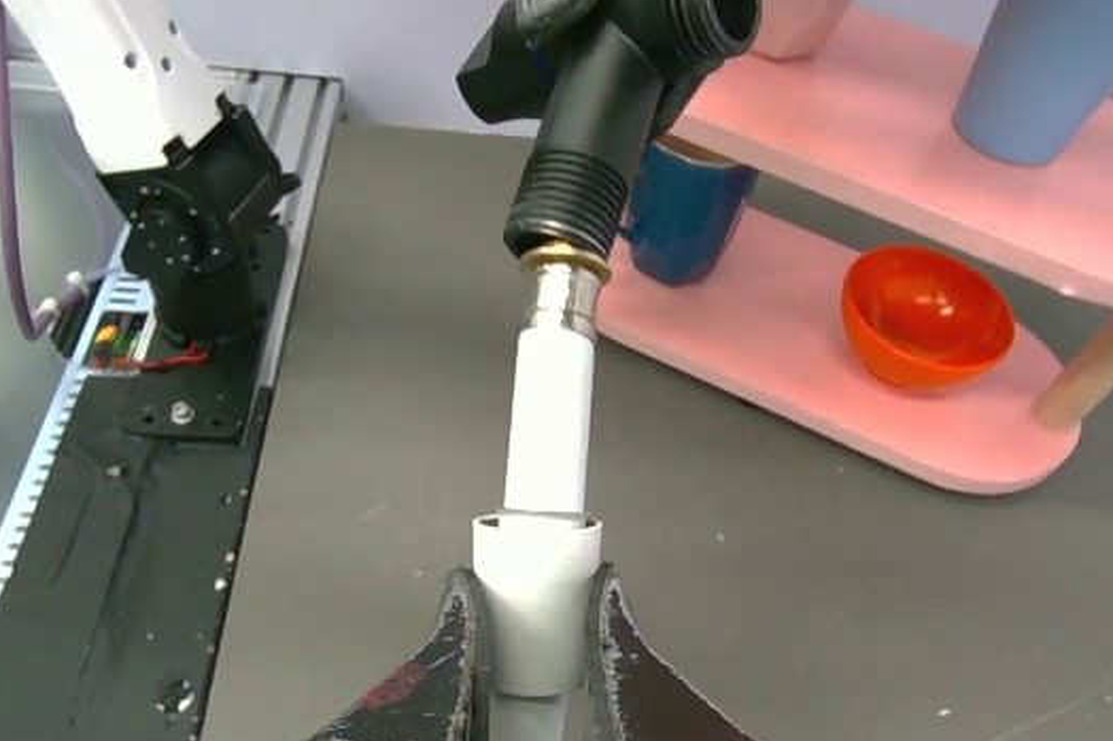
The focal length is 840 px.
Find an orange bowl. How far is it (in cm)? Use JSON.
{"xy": [927, 317], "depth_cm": 56.5}
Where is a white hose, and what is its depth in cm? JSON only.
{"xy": [536, 582], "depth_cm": 13.6}
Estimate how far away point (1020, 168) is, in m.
0.442
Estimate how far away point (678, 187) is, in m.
0.523
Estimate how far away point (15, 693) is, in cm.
41.5
